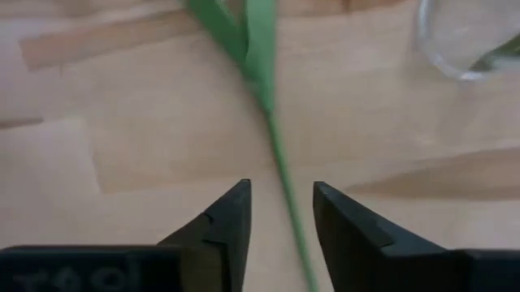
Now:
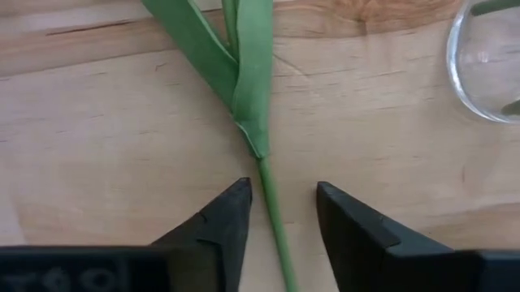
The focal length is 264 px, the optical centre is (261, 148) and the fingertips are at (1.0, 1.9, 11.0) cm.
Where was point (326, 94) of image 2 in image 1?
[318, 60]
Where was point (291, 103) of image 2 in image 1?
[292, 68]
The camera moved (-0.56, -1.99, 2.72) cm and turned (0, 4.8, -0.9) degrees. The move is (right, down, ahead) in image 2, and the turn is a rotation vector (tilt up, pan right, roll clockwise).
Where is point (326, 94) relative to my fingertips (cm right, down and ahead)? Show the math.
Match in image 1: (318, 60)
Lens distortion: small
Corrected for the turn = (318, 60) rotated by (0, -4.8, 0.9) degrees = (297, 62)
Disparity in y = 62 - 94 = -32 px
Pixels from centre = 62 - 148 = -86 px
Depth = (focal length * move down - pixels from centre * move ahead) / disparity = (264 * (-1.99) - (-86) * 2.72) / (-32) = (-525.36 - (-233.92)) / (-32) = -291.44 / (-32) = 9.1 cm
Right of the camera = (x - centre x) * depth / focal length = (326 - 261) * 9.1 / 264 = 2.2 cm
Down from the camera = (y - centre y) * depth / focal length = (94 - 148) * 9.1 / 264 = -1.9 cm
From the fingertips = (right, down, depth) - fingertips = (2.2, -1.9, 9.1) - (1.0, 1.9, 11.0) = (1.2, -3.8, -1.9) cm
Would closing now pinch that exact spot? no
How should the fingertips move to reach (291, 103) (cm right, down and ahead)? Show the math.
Match in image 1: (292, 68)
Lens distortion: small
Corrected for the turn = (292, 68) rotated by (0, -4.8, 0.9) degrees = (271, 69)
Disparity in y = 69 - 103 = -34 px
Pixels from centre = 69 - 148 = -79 px
Depth = (focal length * move down - pixels from centre * move ahead) / disparity = (264 * (-1.99) - (-79) * 2.72) / (-34) = (-525.36 - (-214.88)) / (-34) = -310.48 / (-34) = 9.1 cm
Right of the camera = (x - centre x) * depth / focal length = (291 - 261) * 9.1 / 264 = 1.0 cm
Down from the camera = (y - centre y) * depth / focal length = (103 - 148) * 9.1 / 264 = -1.6 cm
From the fingertips = (right, down, depth) - fingertips = (1.0, -1.6, 9.1) - (1.0, 1.9, 11.0) = (0.0, -3.5, -1.9) cm
Would closing now pinch that exact spot? no
